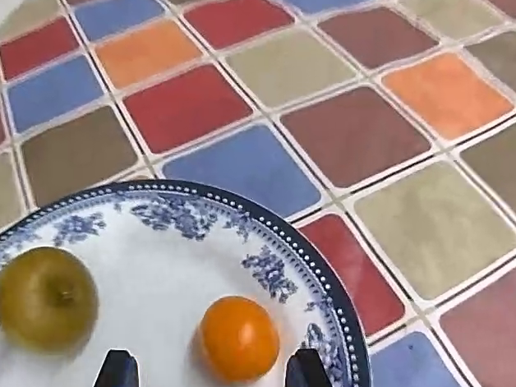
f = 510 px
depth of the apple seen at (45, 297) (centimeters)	20.5
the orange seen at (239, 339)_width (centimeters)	3.4
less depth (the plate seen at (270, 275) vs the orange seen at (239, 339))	orange
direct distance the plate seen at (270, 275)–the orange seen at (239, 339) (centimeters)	4.3
